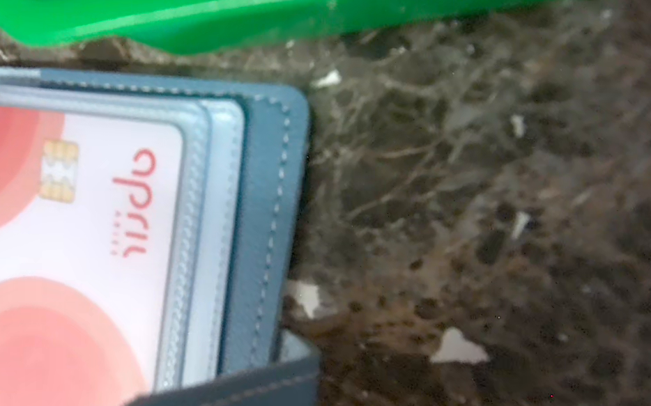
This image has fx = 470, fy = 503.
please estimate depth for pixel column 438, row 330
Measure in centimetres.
8.9 cm from the camera.

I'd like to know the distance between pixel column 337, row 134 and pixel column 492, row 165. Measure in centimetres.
Around 2.6 cm.

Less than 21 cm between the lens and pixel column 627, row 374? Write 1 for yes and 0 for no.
1

